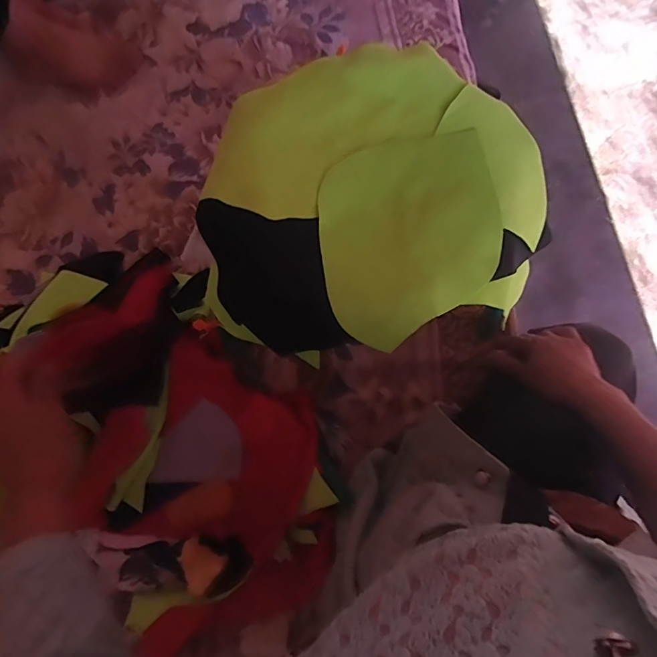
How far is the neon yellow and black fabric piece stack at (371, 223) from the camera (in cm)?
39.4
